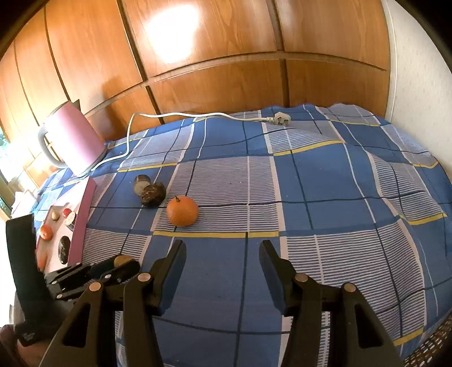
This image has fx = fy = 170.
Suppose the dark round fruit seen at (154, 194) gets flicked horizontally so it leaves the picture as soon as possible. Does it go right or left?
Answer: Left.
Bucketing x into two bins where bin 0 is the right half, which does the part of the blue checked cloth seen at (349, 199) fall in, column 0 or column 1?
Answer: Column 0.
